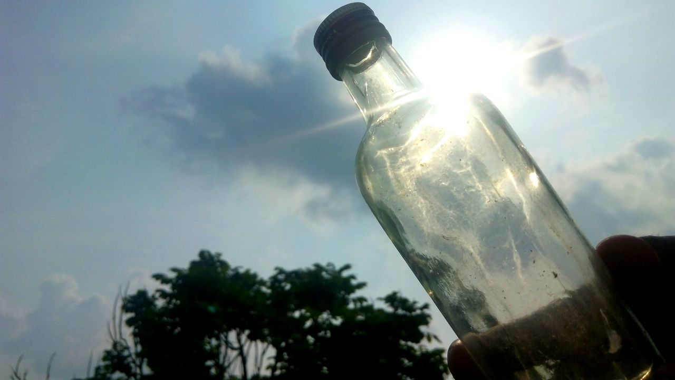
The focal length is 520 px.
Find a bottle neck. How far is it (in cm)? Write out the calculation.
Location: (378, 79)
Edges: (363, 47), (392, 107)
Size in pixels = √((392 - 363)² + (107 - 47)²) = 67 px
Physical size ≈ 2.6 cm
Depth = focal length · physical size / size in pixels = 520 · 2.6 / 67 = 20.2 cm
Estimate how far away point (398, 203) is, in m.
0.18
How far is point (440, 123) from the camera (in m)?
0.18
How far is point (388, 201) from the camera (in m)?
0.18
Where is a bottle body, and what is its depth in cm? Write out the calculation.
Location: (487, 233)
Edges: (349, 59), (603, 379)
Size in pixels = √((603 - 349)² + (379 - 59)²) = 409 px
Physical size ≈ 13.0 cm
Depth = focal length · physical size / size in pixels = 520 · 13.0 / 409 = 16.5 cm
